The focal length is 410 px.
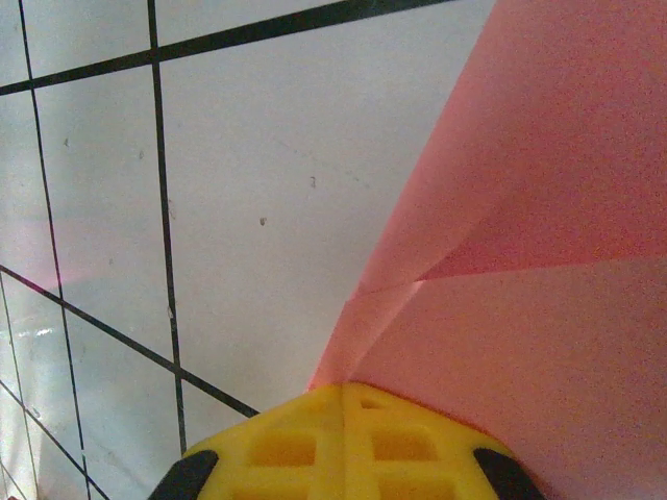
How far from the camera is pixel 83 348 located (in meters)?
0.193

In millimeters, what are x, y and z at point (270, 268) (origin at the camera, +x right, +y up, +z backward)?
(-16, -3, -103)

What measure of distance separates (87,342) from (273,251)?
0.455 ft

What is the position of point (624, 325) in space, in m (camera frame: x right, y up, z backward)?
(0.042, -0.010, -0.059)

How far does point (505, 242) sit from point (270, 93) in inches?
2.38

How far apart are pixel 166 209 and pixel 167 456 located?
98 millimetres

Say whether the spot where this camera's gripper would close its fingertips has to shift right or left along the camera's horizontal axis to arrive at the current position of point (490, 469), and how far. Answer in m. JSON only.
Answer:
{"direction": "right", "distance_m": 0.020}

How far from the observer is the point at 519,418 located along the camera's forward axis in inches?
2.74

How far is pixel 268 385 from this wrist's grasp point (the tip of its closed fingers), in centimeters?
2.7

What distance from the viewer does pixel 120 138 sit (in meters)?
0.138

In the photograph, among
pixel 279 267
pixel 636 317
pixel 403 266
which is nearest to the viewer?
pixel 636 317

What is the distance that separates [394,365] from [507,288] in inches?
1.12

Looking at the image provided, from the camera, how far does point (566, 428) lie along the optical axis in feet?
0.215

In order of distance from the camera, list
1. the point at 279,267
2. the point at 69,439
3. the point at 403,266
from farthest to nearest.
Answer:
the point at 69,439, the point at 279,267, the point at 403,266

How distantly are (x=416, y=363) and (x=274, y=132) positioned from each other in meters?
0.059

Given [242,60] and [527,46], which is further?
[242,60]

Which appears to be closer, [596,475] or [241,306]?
[596,475]

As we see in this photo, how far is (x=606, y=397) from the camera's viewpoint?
2.42 inches

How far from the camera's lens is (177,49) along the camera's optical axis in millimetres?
111

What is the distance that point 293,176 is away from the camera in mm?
93

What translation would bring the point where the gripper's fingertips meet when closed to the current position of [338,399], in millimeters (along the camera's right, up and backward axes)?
(-1, 6, 13)

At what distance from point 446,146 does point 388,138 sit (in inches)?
0.46

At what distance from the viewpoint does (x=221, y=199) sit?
110 millimetres

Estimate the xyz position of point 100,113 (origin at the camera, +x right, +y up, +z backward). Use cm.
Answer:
(-8.2, 5.0, -14.3)

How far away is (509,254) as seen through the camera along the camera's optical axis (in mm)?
67

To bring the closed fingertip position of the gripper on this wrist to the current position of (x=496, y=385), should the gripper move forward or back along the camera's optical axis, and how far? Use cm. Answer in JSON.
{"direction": "back", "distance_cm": 2.2}
